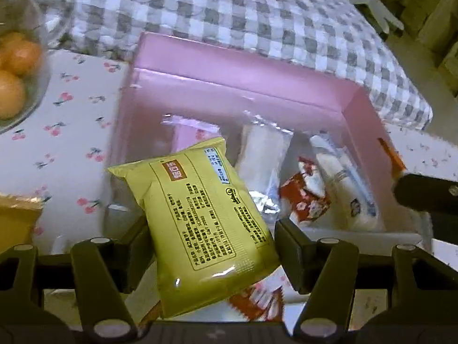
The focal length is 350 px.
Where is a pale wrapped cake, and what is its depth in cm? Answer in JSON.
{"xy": [262, 149], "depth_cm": 28.7}
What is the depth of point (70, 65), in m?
0.320
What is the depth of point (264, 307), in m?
0.183
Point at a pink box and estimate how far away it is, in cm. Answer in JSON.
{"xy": [241, 69], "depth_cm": 35.7}
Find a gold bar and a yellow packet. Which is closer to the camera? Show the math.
Gold bar: at (8, 233), depth: about 19.2 cm
Yellow packet: at (205, 224), depth: about 14.0 cm
Compare the depths: 14.0 < 19.2
Closer: yellow packet
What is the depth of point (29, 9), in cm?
25.1
